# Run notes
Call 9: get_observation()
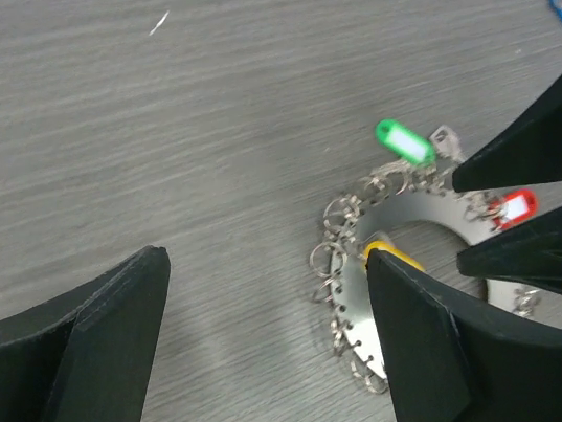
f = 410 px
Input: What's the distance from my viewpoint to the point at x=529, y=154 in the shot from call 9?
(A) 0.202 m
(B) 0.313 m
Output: A
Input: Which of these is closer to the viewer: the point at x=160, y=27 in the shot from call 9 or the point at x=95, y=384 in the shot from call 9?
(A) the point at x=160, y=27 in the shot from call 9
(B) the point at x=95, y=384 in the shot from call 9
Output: B
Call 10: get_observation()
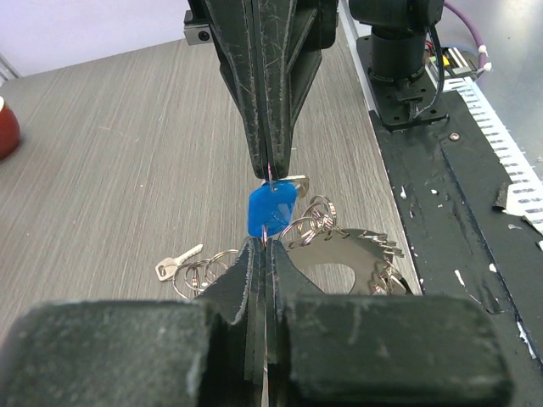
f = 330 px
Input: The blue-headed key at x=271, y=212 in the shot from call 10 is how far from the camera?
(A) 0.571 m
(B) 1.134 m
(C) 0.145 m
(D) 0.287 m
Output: C
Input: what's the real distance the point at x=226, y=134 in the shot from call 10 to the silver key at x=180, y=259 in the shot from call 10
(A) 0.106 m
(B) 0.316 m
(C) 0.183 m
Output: C
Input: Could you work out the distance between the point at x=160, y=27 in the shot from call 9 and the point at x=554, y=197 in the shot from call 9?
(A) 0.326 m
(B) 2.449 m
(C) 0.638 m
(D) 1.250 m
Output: A
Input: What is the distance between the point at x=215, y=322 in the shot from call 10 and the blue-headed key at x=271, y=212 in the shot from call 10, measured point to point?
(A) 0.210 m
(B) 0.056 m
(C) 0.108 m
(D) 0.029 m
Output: C
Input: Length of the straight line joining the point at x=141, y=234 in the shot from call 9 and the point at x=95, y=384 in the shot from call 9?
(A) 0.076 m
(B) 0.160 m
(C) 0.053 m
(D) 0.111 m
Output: B
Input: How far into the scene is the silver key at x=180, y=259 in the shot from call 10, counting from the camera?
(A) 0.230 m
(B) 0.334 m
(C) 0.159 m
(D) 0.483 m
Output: B
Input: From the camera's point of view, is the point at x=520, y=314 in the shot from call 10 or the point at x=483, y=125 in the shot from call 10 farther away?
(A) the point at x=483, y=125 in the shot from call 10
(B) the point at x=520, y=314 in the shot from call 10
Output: A
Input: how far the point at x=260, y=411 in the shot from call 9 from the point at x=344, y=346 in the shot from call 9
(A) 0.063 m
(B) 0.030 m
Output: A
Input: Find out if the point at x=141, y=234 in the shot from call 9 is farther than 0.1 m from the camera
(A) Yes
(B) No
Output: A
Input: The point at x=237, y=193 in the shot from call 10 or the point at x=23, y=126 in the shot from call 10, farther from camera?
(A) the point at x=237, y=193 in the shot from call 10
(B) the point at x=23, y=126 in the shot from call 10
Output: B
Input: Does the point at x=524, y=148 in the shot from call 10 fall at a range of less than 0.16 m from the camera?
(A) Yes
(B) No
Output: B
